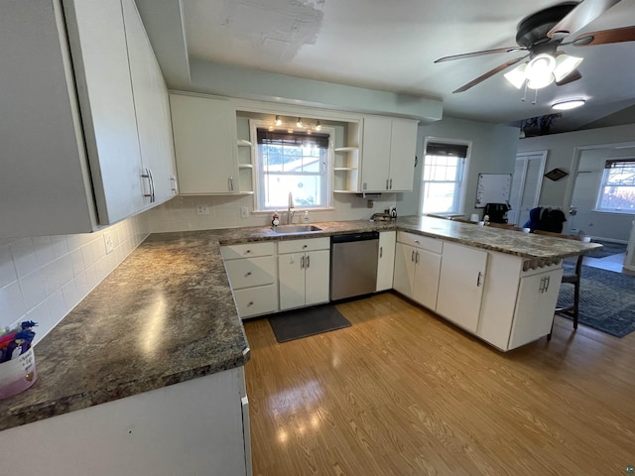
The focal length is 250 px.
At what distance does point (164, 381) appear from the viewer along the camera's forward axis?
709 millimetres

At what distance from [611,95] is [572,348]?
3.06 meters

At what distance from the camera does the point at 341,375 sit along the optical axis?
1949 mm

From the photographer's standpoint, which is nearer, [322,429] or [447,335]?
[322,429]

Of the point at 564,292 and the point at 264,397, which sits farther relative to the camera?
the point at 564,292

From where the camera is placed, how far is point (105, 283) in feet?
4.42

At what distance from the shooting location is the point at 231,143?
2482 millimetres

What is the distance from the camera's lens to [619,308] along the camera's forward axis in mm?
2990

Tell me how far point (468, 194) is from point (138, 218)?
15.5 ft

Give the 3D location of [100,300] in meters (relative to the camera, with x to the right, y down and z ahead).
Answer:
(-0.99, 0.29, 1.15)

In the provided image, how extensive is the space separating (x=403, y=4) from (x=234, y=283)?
2.45 meters

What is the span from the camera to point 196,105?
233 centimetres

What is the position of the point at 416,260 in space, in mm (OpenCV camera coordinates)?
(1139, 257, 2912)

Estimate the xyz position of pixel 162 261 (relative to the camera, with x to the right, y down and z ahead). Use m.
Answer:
(-1.06, 0.16, 1.72)

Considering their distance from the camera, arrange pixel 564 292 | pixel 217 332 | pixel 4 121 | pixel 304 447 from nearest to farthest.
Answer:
pixel 4 121
pixel 217 332
pixel 304 447
pixel 564 292

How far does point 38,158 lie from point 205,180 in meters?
1.94

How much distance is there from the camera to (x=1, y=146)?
59cm

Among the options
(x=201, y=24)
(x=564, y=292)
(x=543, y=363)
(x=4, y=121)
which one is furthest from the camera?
(x=564, y=292)

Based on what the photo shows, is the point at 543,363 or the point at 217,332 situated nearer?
the point at 217,332

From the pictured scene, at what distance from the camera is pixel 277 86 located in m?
2.45

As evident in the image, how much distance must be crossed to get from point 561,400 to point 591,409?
0.15 metres

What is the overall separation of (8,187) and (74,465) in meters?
0.75

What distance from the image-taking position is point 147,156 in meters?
1.24
